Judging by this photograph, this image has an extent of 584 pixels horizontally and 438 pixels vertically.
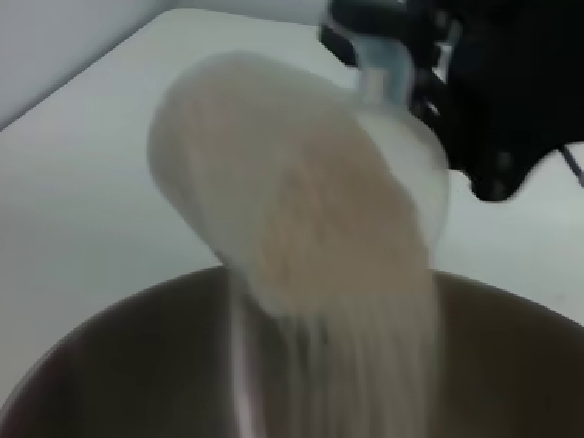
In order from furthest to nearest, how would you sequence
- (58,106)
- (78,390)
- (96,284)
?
(58,106) → (96,284) → (78,390)

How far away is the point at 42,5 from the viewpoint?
0.656 m

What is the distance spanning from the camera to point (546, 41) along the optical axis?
32.3cm

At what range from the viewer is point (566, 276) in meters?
0.522

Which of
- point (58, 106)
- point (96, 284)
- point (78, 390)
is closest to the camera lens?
point (78, 390)

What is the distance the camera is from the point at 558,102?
33.3cm

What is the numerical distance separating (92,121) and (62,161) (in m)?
0.062

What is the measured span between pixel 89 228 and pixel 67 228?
0.041 feet

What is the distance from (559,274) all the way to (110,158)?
0.930 ft

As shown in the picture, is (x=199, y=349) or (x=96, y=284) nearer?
(x=199, y=349)

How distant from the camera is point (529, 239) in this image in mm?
553

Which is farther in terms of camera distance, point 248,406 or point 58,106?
point 58,106

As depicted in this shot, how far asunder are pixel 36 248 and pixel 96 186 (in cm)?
7.5

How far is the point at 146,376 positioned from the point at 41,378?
5.1 cm

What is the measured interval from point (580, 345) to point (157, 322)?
14.6 cm

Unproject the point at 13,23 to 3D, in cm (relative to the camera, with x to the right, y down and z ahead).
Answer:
(-18.7, -13.1, 62.4)

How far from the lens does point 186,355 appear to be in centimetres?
34.2

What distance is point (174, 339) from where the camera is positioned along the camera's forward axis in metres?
0.337

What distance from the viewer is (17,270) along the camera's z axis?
49.7 cm

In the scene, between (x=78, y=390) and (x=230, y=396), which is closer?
(x=78, y=390)

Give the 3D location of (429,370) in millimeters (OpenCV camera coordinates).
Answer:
(52, 57, 361)

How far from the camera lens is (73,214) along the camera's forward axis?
21.56 inches

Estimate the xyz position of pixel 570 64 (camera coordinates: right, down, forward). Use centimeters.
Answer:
(9.3, -5.2, 32.6)
